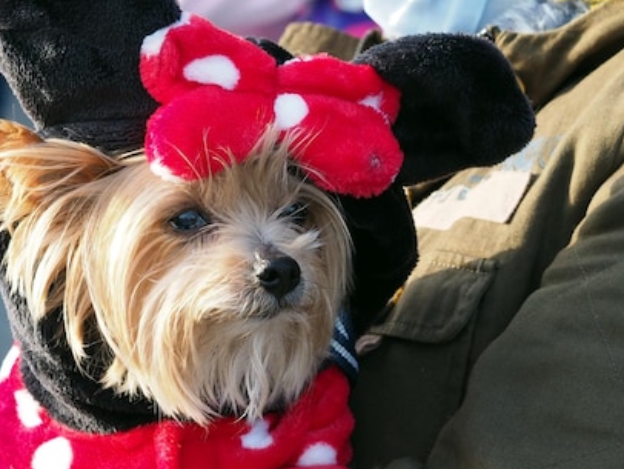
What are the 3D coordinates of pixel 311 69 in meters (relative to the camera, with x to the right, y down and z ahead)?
(0.00, -0.20, 1.69)

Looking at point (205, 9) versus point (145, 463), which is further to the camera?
point (205, 9)

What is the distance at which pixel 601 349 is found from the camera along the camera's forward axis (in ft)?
4.95

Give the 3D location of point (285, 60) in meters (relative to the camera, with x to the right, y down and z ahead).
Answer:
(-0.03, -0.22, 1.77)

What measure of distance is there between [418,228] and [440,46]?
387mm

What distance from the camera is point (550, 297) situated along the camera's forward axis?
159 centimetres

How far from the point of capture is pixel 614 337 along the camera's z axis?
1.51 meters

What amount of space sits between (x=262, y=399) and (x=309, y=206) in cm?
27

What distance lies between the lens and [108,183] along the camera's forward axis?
67.6 inches

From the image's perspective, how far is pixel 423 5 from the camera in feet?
6.87

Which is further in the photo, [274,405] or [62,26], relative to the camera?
[274,405]

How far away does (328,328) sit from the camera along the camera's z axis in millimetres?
1855

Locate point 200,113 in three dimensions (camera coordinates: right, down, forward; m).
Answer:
(-0.13, -0.14, 1.60)

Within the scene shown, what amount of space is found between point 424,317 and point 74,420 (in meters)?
0.47

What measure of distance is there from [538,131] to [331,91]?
334mm

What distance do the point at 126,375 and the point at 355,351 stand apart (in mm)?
331

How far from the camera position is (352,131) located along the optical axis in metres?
1.67

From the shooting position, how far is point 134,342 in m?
1.77

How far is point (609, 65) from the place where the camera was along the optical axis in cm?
180

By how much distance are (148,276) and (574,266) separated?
21.2 inches

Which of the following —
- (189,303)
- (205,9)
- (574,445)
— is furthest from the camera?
(205,9)

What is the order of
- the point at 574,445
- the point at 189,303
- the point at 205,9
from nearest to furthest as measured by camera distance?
the point at 574,445 → the point at 189,303 → the point at 205,9

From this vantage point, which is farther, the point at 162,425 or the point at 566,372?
the point at 162,425
